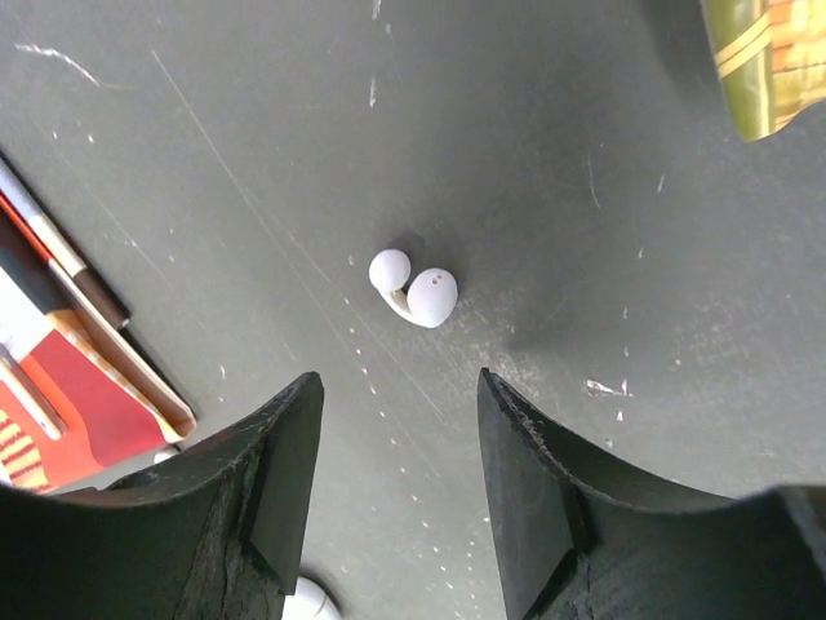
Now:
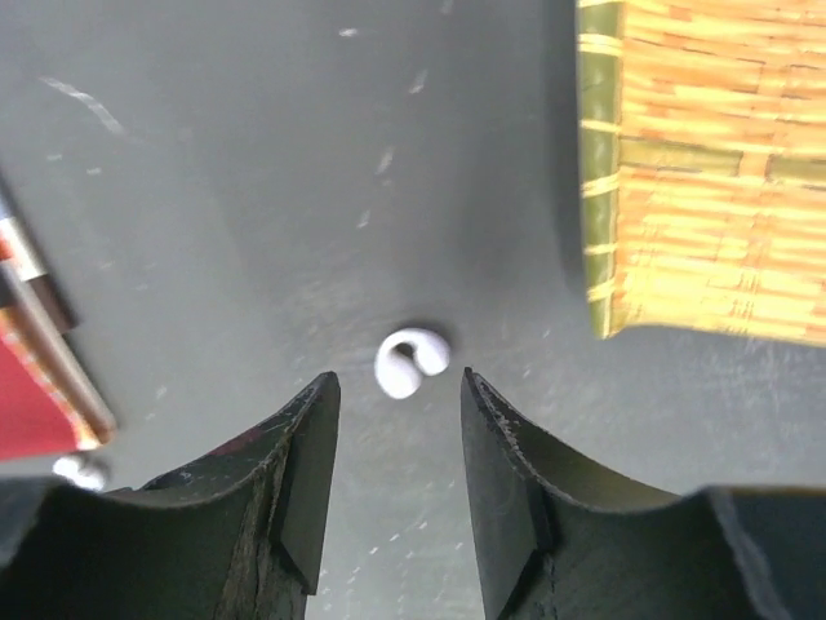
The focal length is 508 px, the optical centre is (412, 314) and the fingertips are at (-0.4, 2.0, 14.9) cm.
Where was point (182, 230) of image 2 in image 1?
[187, 180]
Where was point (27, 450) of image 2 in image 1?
[127, 450]
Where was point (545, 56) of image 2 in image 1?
out of view
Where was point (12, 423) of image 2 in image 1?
[109, 425]
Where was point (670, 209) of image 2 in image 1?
out of view
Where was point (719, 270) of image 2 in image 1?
out of view
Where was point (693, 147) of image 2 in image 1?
out of view
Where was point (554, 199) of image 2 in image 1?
out of view
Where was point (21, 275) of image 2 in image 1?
[66, 273]
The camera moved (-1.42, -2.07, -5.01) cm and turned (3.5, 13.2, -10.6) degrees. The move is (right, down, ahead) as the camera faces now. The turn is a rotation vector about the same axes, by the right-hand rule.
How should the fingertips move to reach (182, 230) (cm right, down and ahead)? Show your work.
Match in image 1: (187, 180)
Lens distortion: small
Without the rotation = (187, 180) rotated by (-3.5, -13.2, 10.6) degrees = (66, 142)
Shift in x = 66 - 182 = -116 px
Pixels from centre = 66 - 412 = -346 px
Depth = (focal length * move right - pixels from centre * move ahead) / shift = (508 * (-1.42) - (-346) * (-5.01)) / (-116) = (-721.36 - 1733.46) / (-116) = -2454.82 / (-116) = 21.2 cm
Right of the camera = (x - centre x) * depth / focal length = (182 - 412) * 21.2 / 508 = -9.6 cm
Down from the camera = (y - centre y) * depth / focal length = (230 - 314) * 21.2 / 508 = -3.5 cm
Offset = (right, down, depth) - fingertips = (-9.6, -3.5, 21.2) - (-0.4, 2.0, 14.9) = (-9.2, -5.5, 6.3) cm
Between the fingers? no
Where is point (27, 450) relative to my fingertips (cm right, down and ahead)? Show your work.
Match in image 1: (127, 450)
Lens distortion: small
Without the rotation = (127, 450) rotated by (-3.5, -13.2, 10.6) degrees = (-90, 434)
Shift in x = -90 - 27 = -117 px
Pixels from centre = -90 - 412 = -502 px
Depth = (focal length * move right - pixels from centre * move ahead) / shift = (508 * (-1.42) - (-502) * (-5.01)) / (-117) = (-721.36 - 2515.02) / (-117) = -3236.38 / (-117) = 27.7 cm
Right of the camera ~ -21.3 cm
Down from the camera ~ 7.5 cm
Offset = (right, down, depth) - fingertips = (-21.3, 7.5, 27.7) - (-0.4, 2.0, 14.9) = (-20.9, 5.5, 12.8) cm
Between the fingers? no
